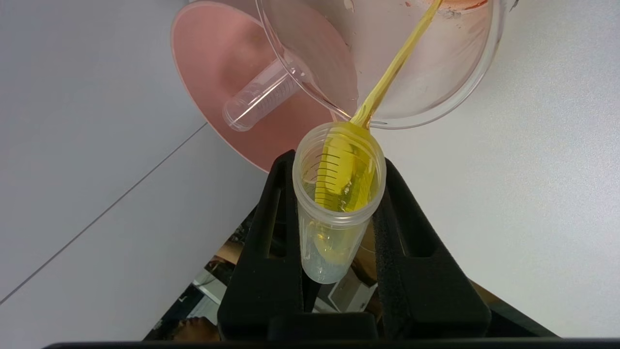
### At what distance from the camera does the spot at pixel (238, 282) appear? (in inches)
~2.9in.

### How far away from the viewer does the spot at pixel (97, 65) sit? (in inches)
~10.0in.

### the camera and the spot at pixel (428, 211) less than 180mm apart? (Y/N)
N.

